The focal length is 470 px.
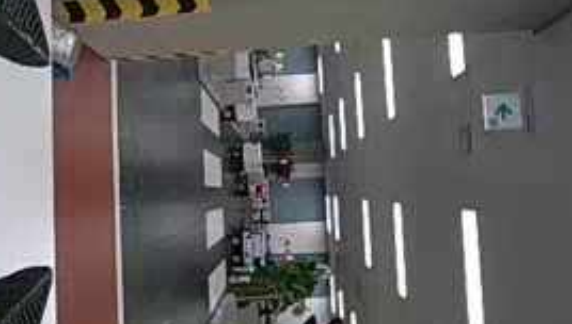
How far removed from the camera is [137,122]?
3.63m

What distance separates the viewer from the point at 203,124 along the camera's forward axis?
6.97m

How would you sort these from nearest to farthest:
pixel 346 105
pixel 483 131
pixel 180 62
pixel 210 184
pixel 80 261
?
pixel 80 261
pixel 483 131
pixel 180 62
pixel 210 184
pixel 346 105

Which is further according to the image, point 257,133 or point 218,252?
point 257,133

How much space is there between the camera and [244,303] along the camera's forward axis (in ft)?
27.02

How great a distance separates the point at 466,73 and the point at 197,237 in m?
3.69

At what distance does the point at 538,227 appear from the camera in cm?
309.1

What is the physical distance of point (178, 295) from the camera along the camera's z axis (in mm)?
4731

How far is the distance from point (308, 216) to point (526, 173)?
19.501ft

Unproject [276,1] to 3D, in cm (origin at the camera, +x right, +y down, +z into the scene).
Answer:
(-5.4, -77.7, 224.7)

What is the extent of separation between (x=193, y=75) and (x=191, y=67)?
131 millimetres

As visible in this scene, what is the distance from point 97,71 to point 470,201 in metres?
3.18

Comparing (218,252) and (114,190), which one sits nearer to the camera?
(114,190)

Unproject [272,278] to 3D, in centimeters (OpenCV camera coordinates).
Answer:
(-27.2, 205.7, 821.6)

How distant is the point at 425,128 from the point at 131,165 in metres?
3.22

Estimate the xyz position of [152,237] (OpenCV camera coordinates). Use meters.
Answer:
(-1.174, 0.665, 3.945)

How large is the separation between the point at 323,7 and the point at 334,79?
5920 millimetres

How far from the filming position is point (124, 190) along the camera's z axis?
10.778 feet

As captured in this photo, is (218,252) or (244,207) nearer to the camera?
(218,252)

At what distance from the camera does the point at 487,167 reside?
3.77 metres

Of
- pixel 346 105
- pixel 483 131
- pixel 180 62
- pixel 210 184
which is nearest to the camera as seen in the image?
pixel 483 131

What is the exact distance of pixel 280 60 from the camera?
8673 millimetres

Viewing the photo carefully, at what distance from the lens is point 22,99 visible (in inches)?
20.04
